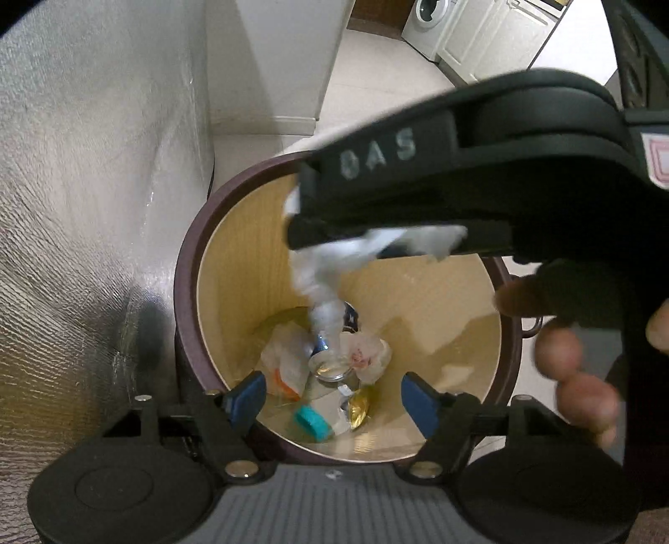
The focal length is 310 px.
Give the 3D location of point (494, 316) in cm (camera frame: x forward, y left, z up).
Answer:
(23.4, -13.2, -0.9)

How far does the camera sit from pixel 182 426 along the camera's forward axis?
83mm

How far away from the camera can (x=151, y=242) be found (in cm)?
33.2

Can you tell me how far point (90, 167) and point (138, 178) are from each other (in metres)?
0.116

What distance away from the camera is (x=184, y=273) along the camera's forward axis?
159 mm

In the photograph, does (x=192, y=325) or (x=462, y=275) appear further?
(x=462, y=275)

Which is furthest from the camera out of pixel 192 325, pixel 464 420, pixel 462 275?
pixel 462 275

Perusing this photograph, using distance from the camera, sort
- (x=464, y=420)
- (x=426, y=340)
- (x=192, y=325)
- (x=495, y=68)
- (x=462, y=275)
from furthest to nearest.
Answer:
(x=495, y=68), (x=426, y=340), (x=462, y=275), (x=192, y=325), (x=464, y=420)

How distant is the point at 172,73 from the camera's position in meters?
0.326

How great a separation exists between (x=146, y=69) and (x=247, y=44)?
2.032 feet

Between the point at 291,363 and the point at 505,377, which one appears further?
the point at 291,363

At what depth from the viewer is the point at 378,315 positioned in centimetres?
39.9

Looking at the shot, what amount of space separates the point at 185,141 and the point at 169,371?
410 millimetres

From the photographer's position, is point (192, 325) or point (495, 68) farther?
point (495, 68)

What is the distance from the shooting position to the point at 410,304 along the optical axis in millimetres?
340

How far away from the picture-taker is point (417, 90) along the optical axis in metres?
1.397

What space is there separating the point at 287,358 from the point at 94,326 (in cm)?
22.4

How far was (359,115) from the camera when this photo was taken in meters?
1.126

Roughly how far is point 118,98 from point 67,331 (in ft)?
0.683

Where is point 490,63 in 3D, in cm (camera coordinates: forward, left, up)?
(125.4, -92.3, 143.3)

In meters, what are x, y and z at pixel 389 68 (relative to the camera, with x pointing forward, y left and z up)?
(1.465, -0.331, 1.430)

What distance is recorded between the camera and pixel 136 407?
0.083m

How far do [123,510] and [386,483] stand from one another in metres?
0.051
